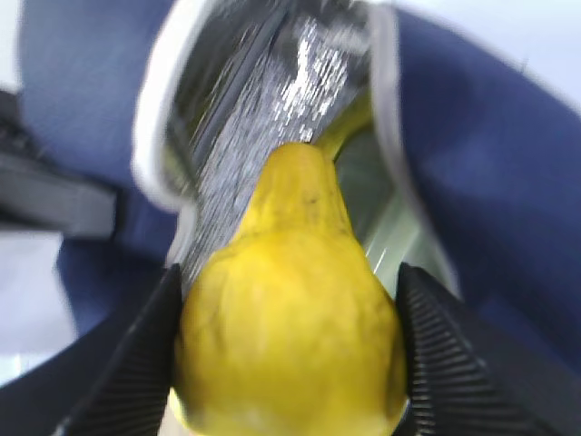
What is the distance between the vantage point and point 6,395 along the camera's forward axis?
2.56 inches

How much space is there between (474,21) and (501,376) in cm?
27.2

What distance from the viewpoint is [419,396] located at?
101mm

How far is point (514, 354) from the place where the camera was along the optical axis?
0.254 ft

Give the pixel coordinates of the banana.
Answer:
[349,132]

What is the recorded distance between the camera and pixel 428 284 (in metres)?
0.103

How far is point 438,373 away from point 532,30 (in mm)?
244

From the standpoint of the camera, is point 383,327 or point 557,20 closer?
point 383,327

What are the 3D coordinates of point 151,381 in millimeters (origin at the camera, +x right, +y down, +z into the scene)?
(-29, 37, 93)

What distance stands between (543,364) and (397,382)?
0.035 meters

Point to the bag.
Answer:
(490, 136)

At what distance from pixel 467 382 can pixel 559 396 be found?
0.048ft

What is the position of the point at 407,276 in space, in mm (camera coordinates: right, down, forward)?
(28, 18, 109)

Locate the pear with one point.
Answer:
[286,337]

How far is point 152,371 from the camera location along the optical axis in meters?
0.094

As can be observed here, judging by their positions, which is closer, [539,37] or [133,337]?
[133,337]

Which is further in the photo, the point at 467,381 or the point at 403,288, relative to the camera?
the point at 403,288

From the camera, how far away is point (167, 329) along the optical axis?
0.102 meters

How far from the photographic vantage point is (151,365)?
0.305 ft

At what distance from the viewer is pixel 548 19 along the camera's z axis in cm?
25.6
